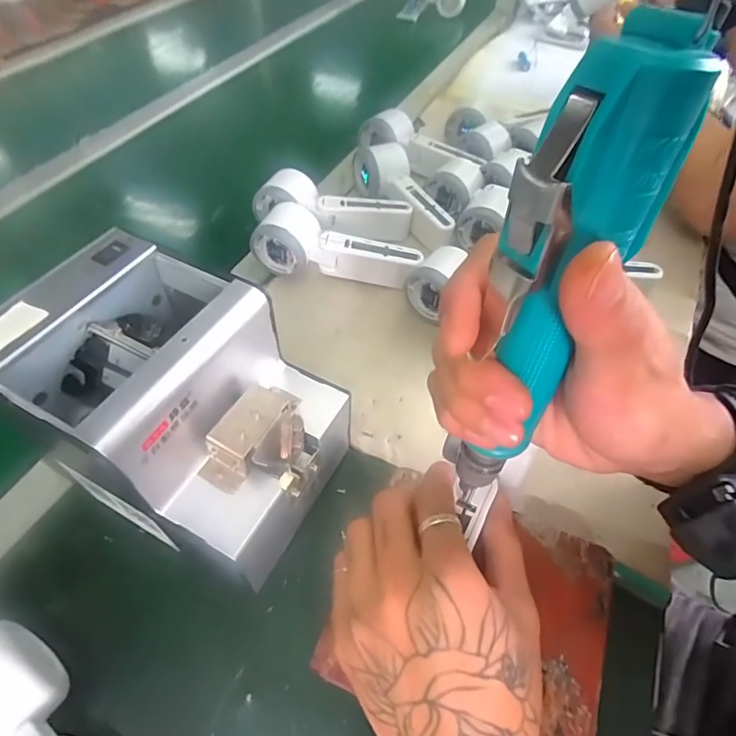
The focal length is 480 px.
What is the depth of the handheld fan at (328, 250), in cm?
48.6
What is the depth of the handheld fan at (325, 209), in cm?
51.9
